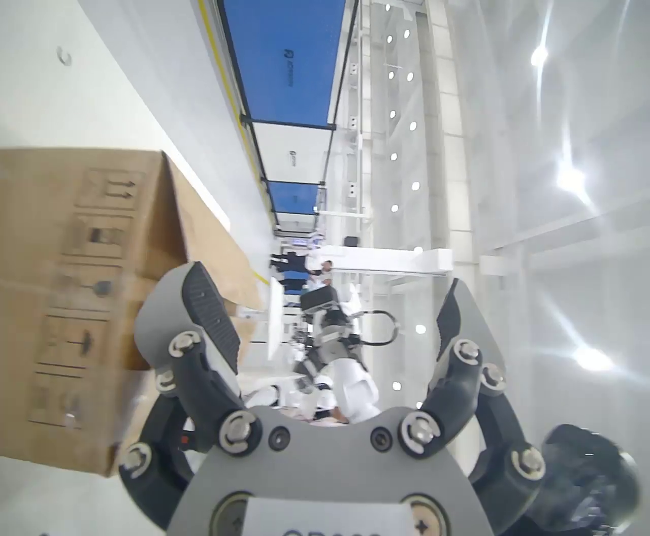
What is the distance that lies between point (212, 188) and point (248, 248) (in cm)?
148.2

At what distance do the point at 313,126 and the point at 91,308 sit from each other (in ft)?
10.602

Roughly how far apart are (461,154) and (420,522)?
6504 millimetres

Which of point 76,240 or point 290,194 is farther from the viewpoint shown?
point 290,194

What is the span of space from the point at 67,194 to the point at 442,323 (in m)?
0.275

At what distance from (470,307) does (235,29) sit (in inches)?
110.00

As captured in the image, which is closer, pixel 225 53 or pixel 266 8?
pixel 266 8

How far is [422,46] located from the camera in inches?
222.23

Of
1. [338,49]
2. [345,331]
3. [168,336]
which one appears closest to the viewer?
[168,336]

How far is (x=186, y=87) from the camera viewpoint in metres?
1.565

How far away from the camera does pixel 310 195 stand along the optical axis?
14.696 ft

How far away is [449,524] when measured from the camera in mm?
44

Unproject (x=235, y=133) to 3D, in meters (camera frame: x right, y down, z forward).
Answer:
(-1.063, -1.476, 2.601)

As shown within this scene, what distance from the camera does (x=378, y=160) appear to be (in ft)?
22.064

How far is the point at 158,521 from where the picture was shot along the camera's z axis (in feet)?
0.172

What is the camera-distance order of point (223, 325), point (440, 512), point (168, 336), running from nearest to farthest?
point (440, 512) < point (168, 336) < point (223, 325)

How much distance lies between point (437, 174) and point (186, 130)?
537.6 centimetres

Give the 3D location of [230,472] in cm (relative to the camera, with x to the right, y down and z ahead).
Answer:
(-2.2, 4.5, 5.1)

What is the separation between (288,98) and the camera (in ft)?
8.267

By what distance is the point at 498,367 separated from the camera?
0.079 m

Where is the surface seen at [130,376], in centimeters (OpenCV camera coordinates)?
(-13.6, 7.3, 15.6)

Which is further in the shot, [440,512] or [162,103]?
[162,103]

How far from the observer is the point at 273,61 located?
214.4 centimetres
